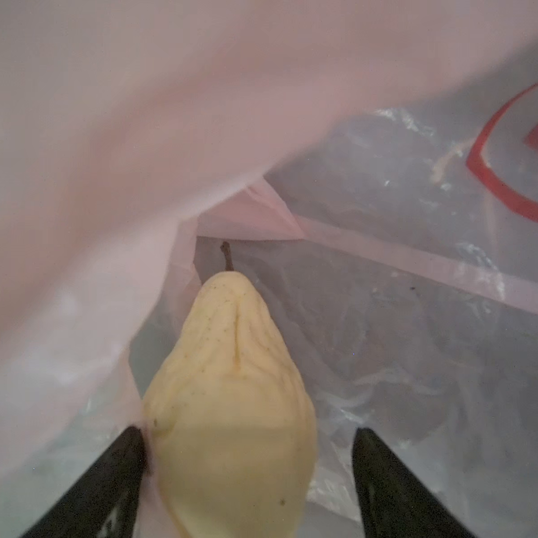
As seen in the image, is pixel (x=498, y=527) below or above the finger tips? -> below
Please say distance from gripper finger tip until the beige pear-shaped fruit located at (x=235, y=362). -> 1.1 inches
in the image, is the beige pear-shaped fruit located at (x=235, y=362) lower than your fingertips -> no
